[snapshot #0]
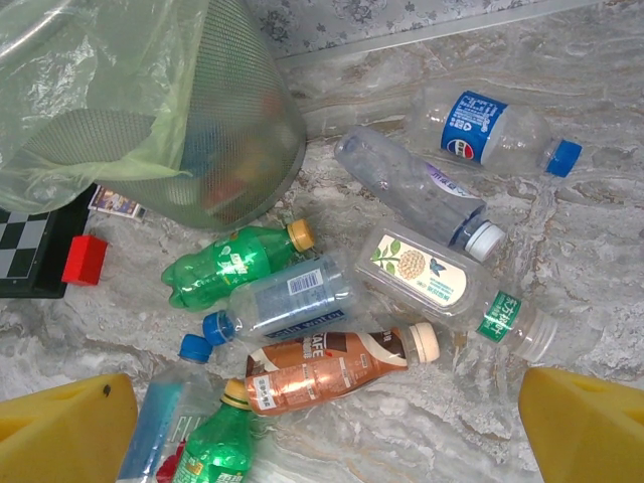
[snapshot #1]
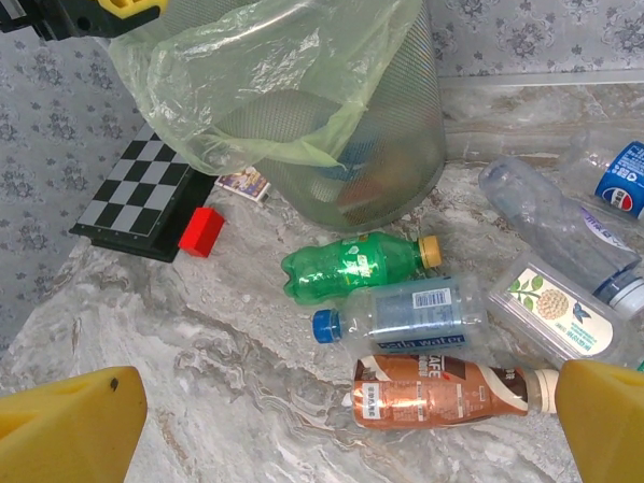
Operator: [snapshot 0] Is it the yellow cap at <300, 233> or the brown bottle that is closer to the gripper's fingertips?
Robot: the brown bottle
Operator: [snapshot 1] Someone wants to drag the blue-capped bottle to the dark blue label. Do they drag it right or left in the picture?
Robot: right
